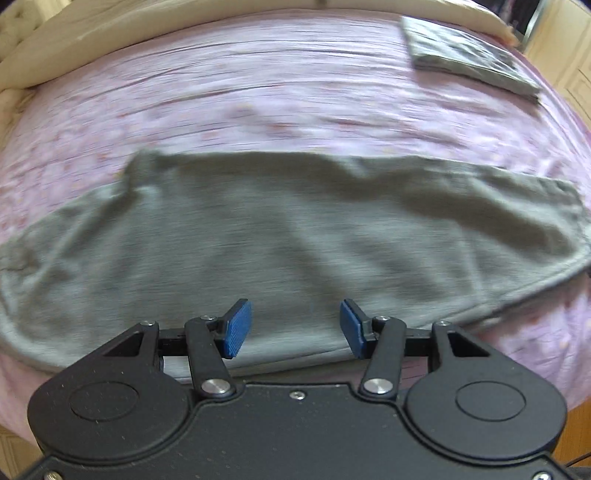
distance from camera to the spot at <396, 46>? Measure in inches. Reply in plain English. Looks like 16.1 inches.
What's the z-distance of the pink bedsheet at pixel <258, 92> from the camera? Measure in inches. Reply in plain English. Its depth is about 13.4 inches.
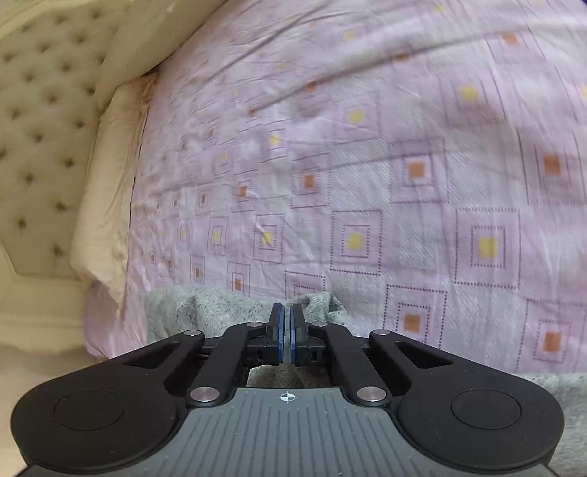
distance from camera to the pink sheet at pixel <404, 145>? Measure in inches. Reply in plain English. Looks like 6.3 inches.
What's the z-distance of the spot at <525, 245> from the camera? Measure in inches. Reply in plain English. Its depth is about 4.2 inches.
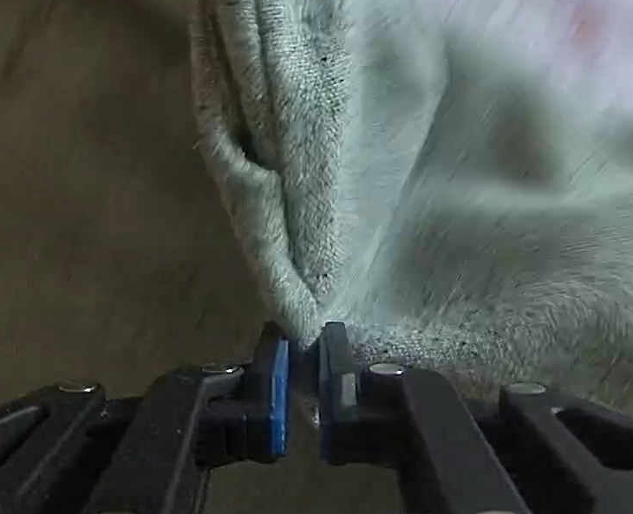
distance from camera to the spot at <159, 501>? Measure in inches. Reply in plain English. Looks like 2.6 inches.
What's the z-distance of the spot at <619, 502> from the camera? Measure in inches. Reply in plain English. Its depth is about 2.5 inches.
